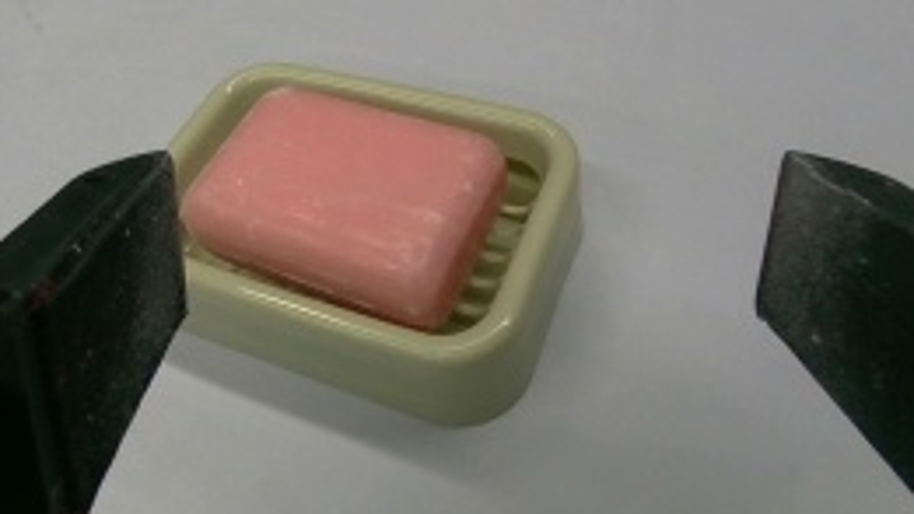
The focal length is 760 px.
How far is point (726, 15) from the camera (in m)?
0.285
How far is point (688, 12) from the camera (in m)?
0.289
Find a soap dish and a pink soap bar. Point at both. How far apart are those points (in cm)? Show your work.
Soap dish: pixel (449, 372), depth: about 17.9 cm
Pink soap bar: pixel (344, 194), depth: about 19.6 cm
Offset in the image plane: about 4.9 cm
Depth offset = 19.6 - 17.9 = 1.7 cm
Total distance = sqrt(offset in the image plane^2 + depth offset^2) = sqrt(4.9^2 + 1.7^2) = 5.2 cm
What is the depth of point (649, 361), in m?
0.200
